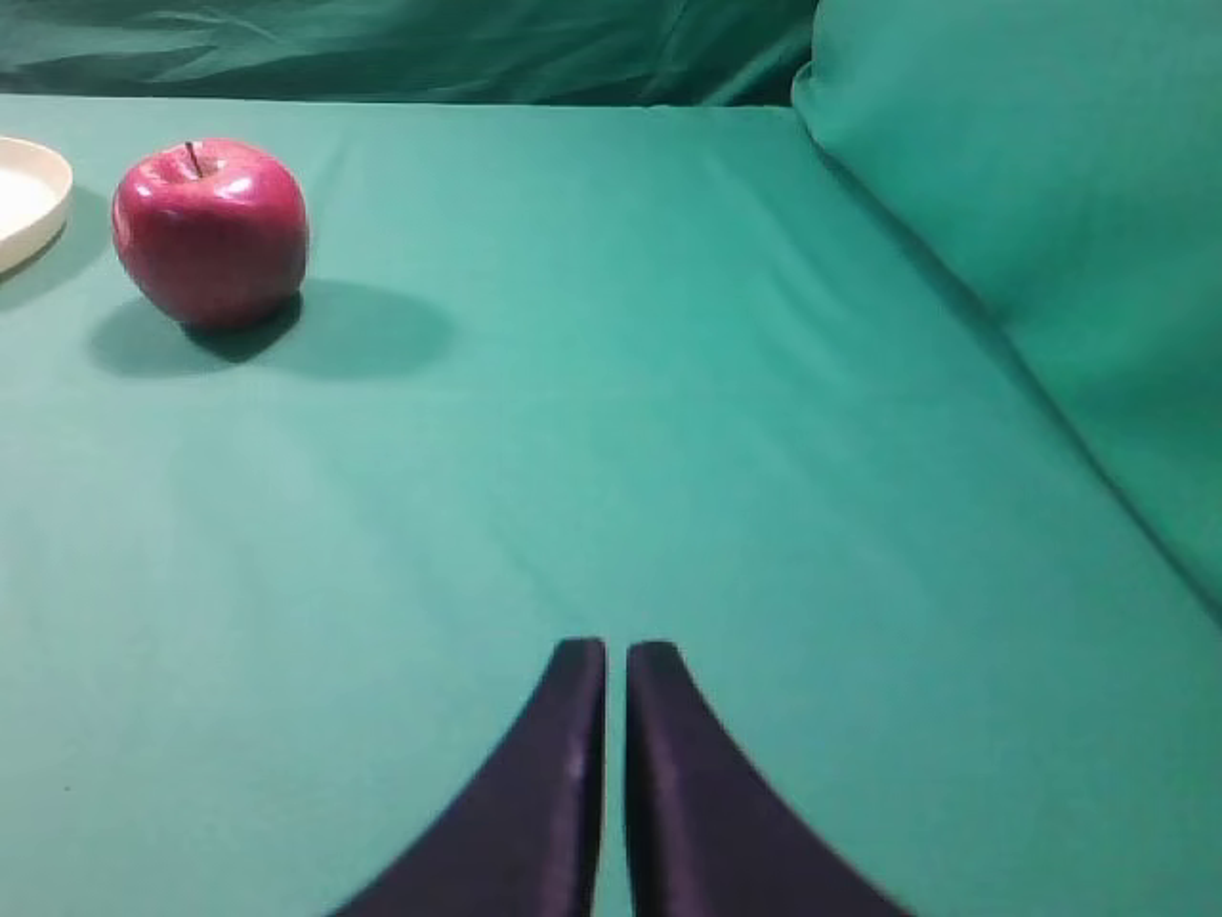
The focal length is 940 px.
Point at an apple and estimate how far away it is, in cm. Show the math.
Position in the image: (210, 224)
Opposite edges: (203, 140), (218, 328)
Apparent size = √((218 - 203)² + (328 - 140)²) = 189 px
Real size ≈ 8.1 cm
Distance = focal length · real size / apparent size = 940 · 8.1 / 189 = 40.3 cm
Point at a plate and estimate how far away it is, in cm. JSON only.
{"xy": [35, 176], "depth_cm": 53.1}
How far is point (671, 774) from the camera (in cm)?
8.5
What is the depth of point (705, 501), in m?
0.349
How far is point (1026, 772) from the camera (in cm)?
26.7
